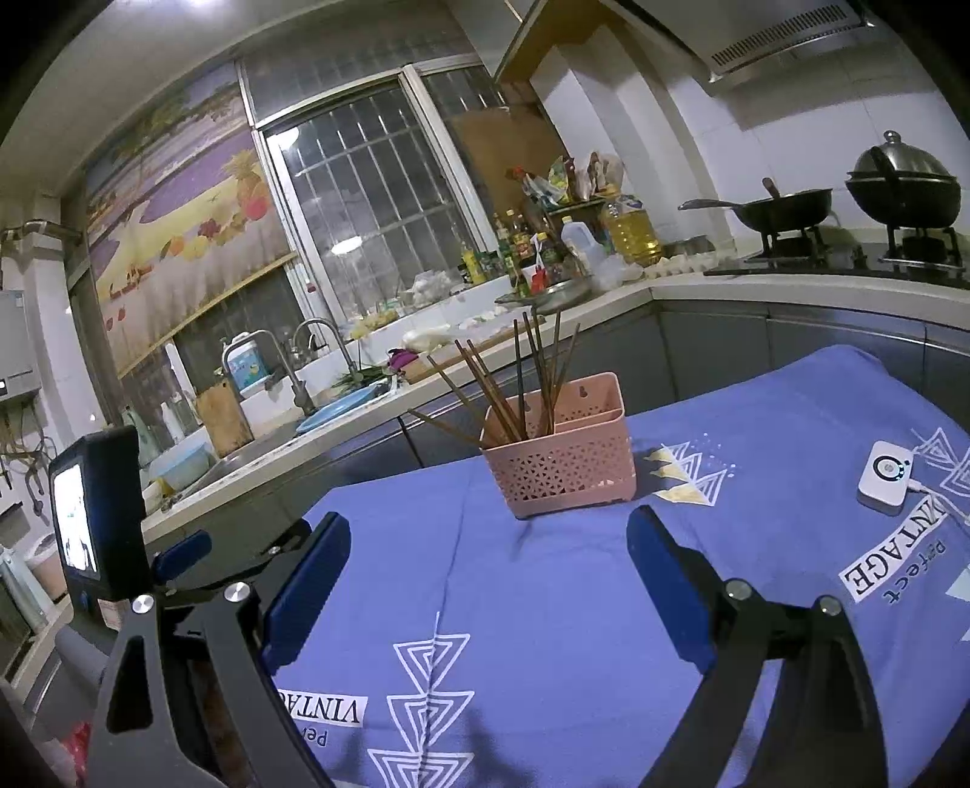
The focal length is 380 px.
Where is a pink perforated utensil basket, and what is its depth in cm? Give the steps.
Pixel: (584, 464)
Opposite edges: (487, 461), (629, 434)
Size in pixels = √((629 − 487)² + (461 − 434)²) = 145 px
Physical size ≈ 15.5 cm
Distance = focal length × physical size / size in pixels = 380 × 15.5 / 145 = 40.6 cm
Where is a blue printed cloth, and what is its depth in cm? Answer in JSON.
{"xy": [476, 647], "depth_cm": 29.1}
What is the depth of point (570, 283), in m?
1.086
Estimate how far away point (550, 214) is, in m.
1.167
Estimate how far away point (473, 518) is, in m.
0.475
